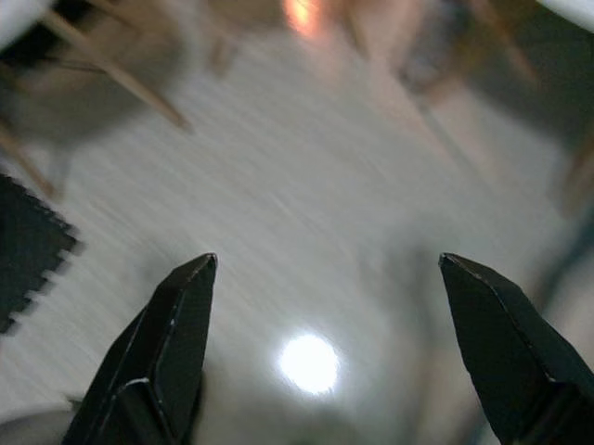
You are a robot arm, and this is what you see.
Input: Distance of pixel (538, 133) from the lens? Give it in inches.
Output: It's about 33.3 in away.
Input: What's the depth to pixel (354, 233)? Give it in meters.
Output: It's 0.813 m away.
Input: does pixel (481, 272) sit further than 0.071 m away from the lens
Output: yes
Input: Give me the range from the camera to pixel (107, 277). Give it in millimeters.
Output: It's about 845 mm away.
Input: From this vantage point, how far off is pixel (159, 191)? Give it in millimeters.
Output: Close to 885 mm.
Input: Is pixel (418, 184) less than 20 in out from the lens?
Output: no
